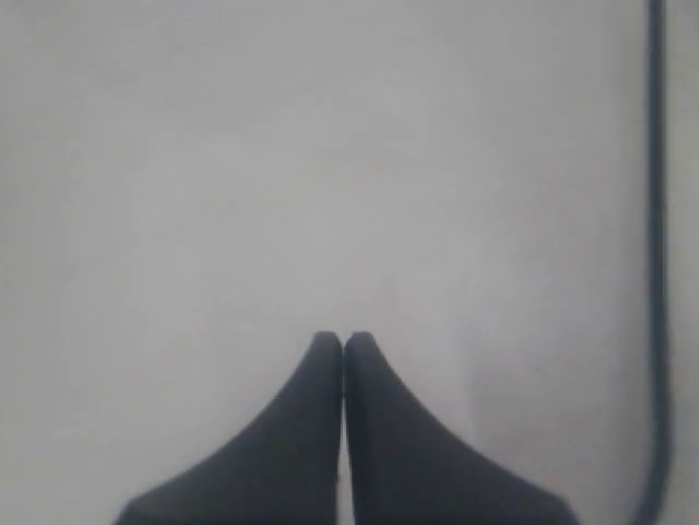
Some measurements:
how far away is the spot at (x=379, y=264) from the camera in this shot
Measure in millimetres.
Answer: approximately 295 mm
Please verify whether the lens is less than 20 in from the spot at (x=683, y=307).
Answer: yes
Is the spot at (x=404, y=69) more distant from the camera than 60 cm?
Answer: no
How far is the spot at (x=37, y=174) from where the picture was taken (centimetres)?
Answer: approximately 40.7 cm
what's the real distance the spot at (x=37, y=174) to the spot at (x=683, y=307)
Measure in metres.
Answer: approximately 0.423 m
